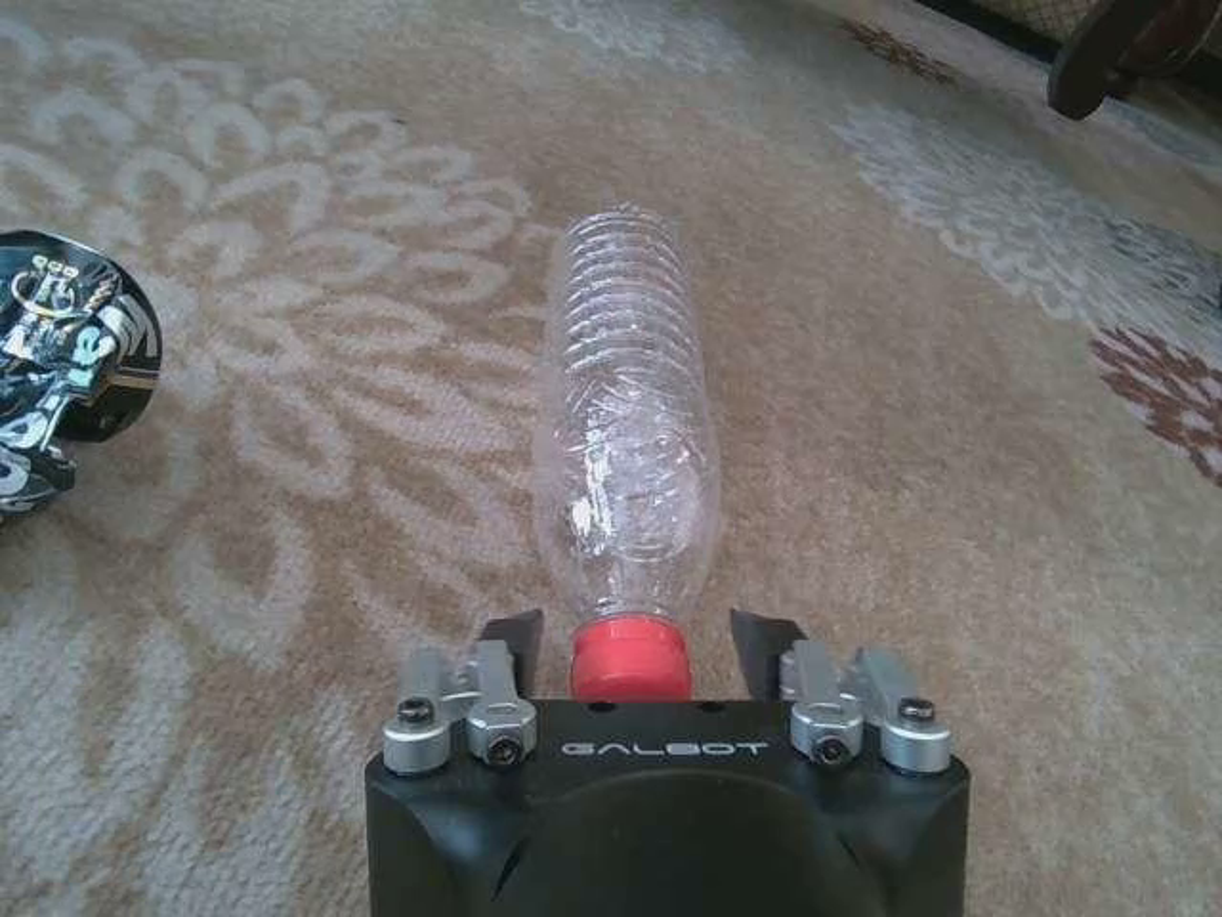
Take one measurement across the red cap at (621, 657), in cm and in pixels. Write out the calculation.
True size: about 3.0 cm
Opposite edges: (571, 657), (688, 657)
Apparent size = 688 - 571 = 117 px
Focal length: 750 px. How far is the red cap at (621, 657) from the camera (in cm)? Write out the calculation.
Depth = focal length * true size / apparent size = 750 * 3.0 / 117 = 19.2 cm
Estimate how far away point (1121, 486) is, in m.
0.424
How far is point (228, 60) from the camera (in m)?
0.415
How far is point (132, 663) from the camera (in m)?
0.188
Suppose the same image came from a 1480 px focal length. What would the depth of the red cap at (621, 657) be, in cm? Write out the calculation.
Depth = focal length * true size / apparent size = 1480 * 3.0 / 117 = 37.9 cm
